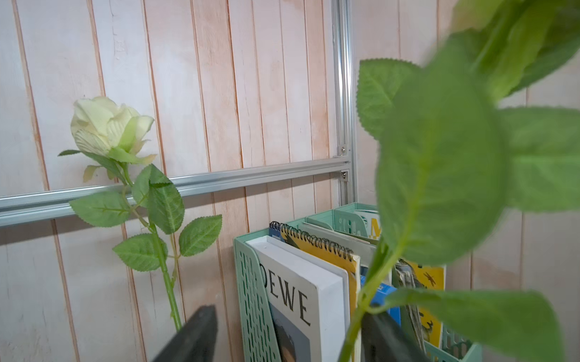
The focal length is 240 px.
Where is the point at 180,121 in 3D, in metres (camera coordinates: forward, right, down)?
(0.379, -0.177, -0.089)

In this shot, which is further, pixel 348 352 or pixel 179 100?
pixel 179 100

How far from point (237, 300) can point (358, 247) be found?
0.244m

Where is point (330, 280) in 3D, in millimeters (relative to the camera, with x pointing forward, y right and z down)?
(250, 42, 97)

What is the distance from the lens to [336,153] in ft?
1.949

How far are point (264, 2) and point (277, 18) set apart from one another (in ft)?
0.117

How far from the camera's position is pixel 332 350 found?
0.246 metres

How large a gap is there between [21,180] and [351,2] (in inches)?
26.41

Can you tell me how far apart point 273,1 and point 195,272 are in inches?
19.58

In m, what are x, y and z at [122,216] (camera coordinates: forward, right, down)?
(0.227, -0.161, 0.032)

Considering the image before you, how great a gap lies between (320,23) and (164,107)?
38.9 cm

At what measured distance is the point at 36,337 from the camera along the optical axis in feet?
0.946

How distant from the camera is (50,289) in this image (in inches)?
11.58

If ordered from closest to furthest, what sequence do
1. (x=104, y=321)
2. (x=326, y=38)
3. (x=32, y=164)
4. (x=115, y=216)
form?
(x=115, y=216) < (x=32, y=164) < (x=104, y=321) < (x=326, y=38)

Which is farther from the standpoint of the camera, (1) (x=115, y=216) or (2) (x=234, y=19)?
(2) (x=234, y=19)

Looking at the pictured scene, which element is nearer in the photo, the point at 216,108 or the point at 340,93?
the point at 216,108

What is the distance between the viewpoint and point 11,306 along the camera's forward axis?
275mm

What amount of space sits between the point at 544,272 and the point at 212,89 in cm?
59.1

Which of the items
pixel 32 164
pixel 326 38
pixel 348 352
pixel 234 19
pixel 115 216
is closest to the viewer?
pixel 348 352

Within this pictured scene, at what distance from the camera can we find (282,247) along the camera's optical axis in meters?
0.346

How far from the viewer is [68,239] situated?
0.303 meters

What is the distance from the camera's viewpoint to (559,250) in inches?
13.78

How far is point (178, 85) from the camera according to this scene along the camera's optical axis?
1.226ft
